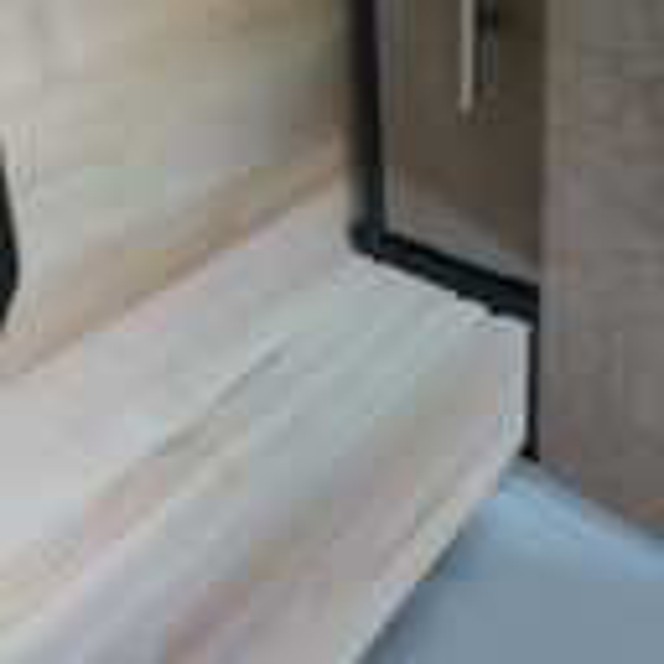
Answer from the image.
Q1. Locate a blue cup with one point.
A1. blue cup not visible

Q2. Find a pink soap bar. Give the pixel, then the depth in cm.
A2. can't see any pink soap bar

Q3. How much distance separates the camera from the silver bar (cm)?
A3. 40.5

Q4. Compare the point at [479, 350] with the point at [298, 54]: which one is closer to the camera?
A4. point at [298, 54]

